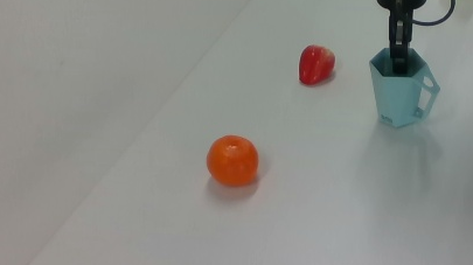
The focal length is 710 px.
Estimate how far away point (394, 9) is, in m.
1.018
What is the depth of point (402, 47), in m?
1.022
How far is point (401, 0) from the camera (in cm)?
100.6
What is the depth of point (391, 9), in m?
1.019
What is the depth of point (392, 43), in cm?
102.3
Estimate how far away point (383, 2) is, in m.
1.023
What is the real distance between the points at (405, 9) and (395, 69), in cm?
12.1
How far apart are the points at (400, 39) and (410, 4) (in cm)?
5.2
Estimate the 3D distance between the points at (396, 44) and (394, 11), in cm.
4.9
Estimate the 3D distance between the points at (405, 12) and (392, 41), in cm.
4.5
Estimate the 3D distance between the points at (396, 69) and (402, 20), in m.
0.104
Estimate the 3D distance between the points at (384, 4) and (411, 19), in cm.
5.2
